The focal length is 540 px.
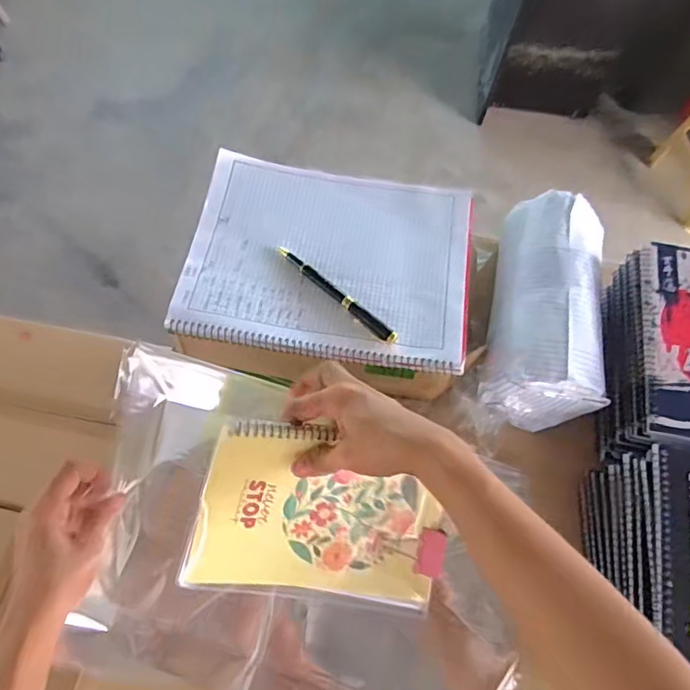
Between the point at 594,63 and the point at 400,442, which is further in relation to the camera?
the point at 594,63

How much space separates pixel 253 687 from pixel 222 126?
2320 millimetres

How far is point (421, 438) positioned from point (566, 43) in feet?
7.776

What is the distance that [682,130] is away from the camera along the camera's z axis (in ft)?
6.754

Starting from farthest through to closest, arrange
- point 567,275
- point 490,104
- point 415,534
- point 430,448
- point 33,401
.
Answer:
1. point 490,104
2. point 33,401
3. point 567,275
4. point 415,534
5. point 430,448

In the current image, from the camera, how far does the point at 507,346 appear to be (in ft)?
1.705

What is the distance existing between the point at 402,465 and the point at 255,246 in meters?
0.292

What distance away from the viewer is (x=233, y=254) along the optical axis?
547mm

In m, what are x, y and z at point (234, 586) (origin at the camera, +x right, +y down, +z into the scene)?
(-0.096, 0.209, 0.466)

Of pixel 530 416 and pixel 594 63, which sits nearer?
pixel 530 416

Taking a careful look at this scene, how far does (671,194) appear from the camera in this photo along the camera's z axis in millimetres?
2151

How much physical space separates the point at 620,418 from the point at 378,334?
0.820ft

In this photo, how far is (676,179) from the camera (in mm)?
2117

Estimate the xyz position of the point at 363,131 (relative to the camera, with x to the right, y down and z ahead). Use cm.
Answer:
(7.8, -88.9, 227.5)

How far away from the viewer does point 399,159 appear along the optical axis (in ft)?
6.681

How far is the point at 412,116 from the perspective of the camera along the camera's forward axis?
2298 millimetres

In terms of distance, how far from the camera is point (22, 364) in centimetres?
109.6

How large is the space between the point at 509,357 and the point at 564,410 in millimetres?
72

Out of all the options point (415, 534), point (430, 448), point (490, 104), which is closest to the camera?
point (430, 448)

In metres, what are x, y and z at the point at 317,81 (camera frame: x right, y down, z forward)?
(-0.130, -1.255, 2.600)

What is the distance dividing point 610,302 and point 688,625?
334 mm

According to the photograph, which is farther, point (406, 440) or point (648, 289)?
point (648, 289)

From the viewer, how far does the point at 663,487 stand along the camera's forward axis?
0.437 metres
